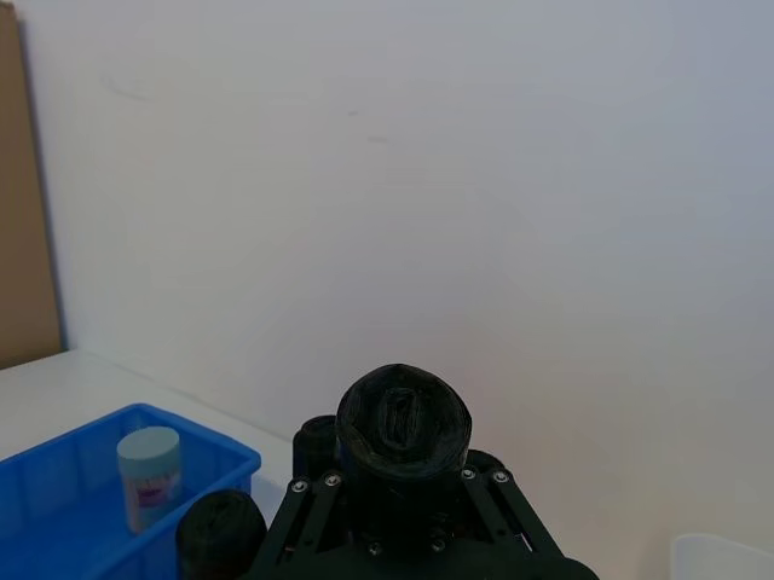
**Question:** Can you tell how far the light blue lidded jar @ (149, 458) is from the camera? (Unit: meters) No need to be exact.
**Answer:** 0.39 m

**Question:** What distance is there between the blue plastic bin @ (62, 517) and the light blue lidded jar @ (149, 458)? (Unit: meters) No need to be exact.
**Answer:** 0.12 m

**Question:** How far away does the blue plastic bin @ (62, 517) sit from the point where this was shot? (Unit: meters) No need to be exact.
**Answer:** 0.43 m

